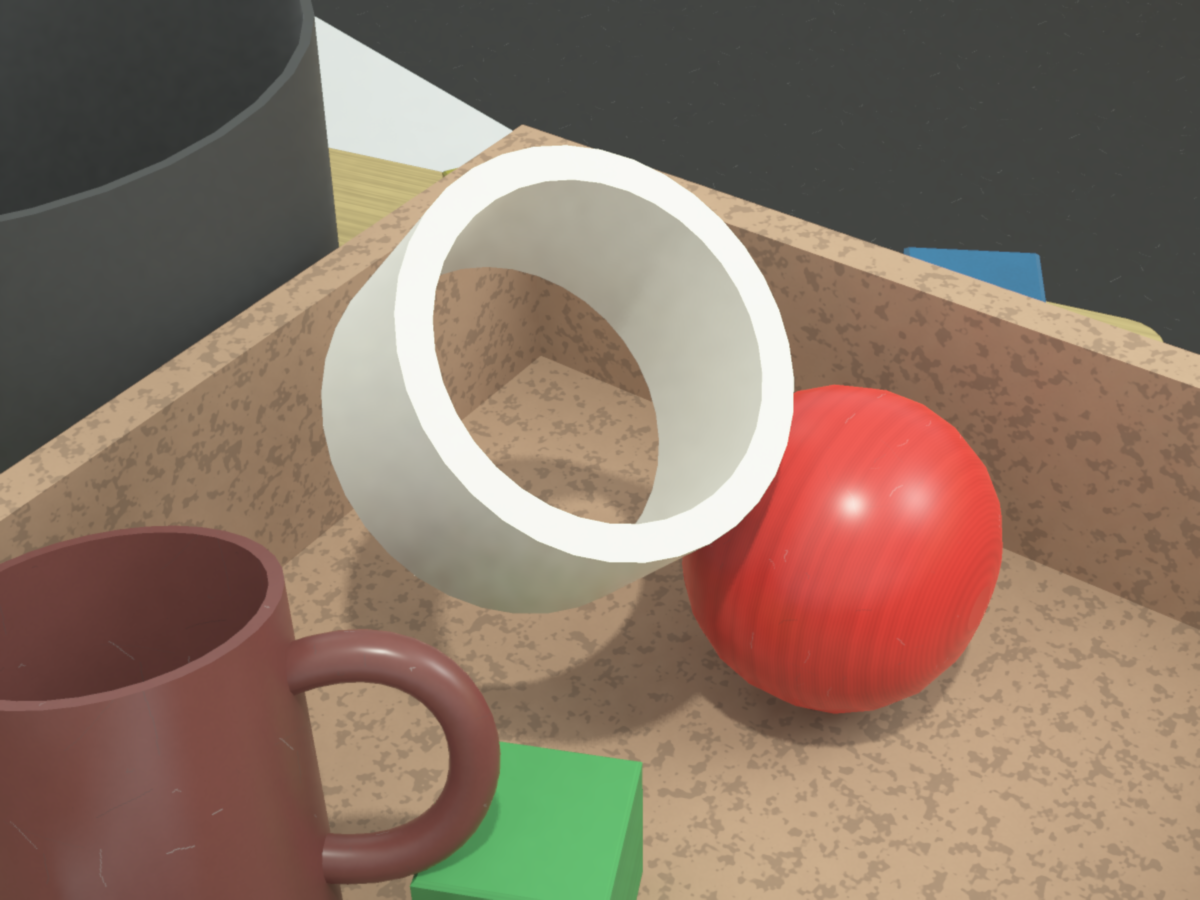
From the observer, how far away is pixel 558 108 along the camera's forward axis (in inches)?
102.57

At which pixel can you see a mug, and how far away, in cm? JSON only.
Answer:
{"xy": [200, 732], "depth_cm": 29.6}

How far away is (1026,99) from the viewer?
2.598 metres

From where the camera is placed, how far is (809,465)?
0.377 m

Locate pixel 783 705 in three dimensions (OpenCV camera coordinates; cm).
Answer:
(4.5, 6.3, 42.2)

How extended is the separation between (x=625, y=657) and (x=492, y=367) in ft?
0.389

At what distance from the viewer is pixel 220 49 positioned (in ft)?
1.798

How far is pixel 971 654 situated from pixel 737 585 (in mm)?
85

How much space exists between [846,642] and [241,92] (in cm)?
29.3

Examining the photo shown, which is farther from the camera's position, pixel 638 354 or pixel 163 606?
pixel 638 354

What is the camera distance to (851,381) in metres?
0.464

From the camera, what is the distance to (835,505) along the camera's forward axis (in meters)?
0.371

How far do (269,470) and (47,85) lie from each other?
0.209m

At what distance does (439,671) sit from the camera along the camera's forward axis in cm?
31.7

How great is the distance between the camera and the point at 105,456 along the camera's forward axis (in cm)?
39.2

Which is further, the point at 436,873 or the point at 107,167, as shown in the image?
the point at 107,167

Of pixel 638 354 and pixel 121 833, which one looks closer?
pixel 121 833

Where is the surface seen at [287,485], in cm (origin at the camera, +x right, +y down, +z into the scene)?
(-8.3, 0.9, 45.2)
